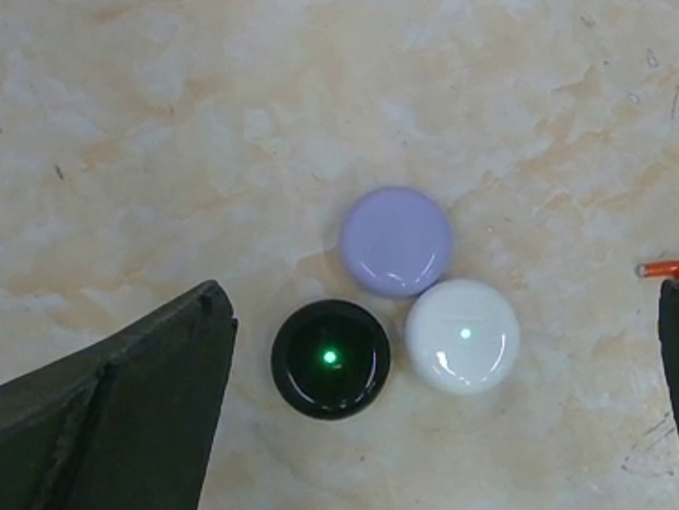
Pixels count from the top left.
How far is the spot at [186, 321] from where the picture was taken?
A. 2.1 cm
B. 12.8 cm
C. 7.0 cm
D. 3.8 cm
B
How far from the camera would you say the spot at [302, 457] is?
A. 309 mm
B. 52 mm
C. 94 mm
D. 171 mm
A
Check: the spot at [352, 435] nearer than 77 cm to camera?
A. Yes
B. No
A
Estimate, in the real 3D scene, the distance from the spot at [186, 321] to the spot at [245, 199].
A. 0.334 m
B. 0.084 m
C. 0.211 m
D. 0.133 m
C
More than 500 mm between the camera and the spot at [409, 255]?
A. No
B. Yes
A
